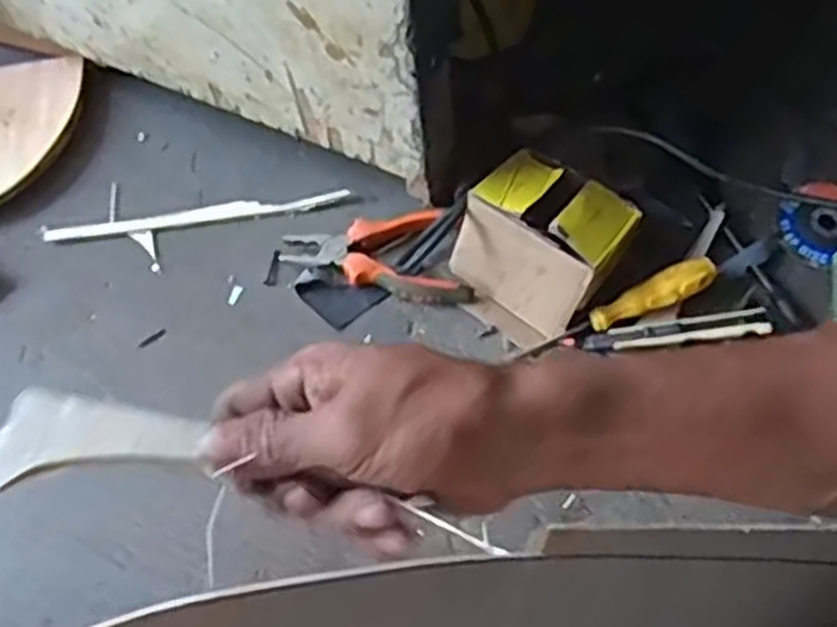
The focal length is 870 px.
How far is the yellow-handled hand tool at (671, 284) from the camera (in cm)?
71.0
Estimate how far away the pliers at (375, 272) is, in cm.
72.3
